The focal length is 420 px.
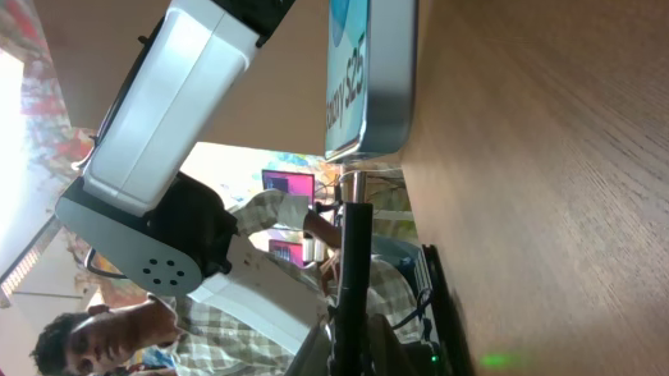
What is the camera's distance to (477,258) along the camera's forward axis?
48.4cm

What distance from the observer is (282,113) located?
2.955 ft

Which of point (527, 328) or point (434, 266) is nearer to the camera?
point (527, 328)

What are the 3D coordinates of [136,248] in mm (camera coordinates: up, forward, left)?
(-49, 339, 158)

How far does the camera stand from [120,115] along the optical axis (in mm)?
291

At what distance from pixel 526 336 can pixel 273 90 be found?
0.67m

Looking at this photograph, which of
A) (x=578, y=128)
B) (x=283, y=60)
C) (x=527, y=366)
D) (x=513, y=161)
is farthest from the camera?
(x=283, y=60)

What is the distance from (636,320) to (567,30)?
0.748ft

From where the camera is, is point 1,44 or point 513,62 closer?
point 513,62

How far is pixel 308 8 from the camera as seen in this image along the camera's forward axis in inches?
29.89

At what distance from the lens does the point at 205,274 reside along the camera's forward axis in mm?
373

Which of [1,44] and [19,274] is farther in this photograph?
[19,274]

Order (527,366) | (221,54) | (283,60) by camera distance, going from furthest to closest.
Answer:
(283,60)
(527,366)
(221,54)

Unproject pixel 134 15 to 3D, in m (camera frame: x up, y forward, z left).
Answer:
(0.343, 0.837, 0.397)

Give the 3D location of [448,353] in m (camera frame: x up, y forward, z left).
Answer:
(-0.210, 0.521, -0.145)

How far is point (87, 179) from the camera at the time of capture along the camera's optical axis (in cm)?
31.7

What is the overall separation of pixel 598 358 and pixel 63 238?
14.091 ft

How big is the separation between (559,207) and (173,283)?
12.94 inches

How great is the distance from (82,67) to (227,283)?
760 mm

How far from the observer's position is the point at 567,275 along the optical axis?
0.31m

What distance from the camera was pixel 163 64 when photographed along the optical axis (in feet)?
0.88

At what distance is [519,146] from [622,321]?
0.19 m

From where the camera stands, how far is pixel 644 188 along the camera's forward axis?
0.24 metres
